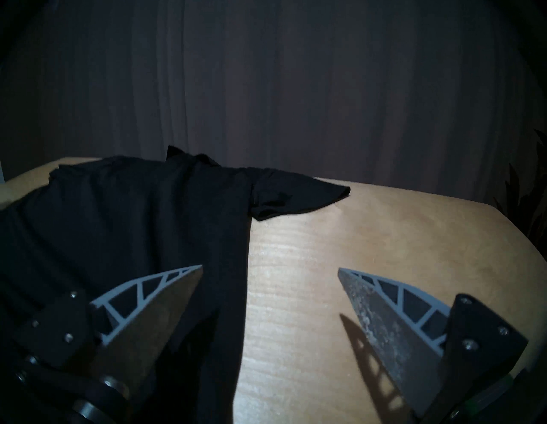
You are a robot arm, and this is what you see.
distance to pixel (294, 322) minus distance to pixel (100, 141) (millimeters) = -1069
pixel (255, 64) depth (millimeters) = 873
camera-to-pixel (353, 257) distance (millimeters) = 195
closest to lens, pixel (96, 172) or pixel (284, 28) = pixel (96, 172)
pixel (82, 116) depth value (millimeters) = 1156
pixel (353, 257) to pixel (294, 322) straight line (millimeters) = 93
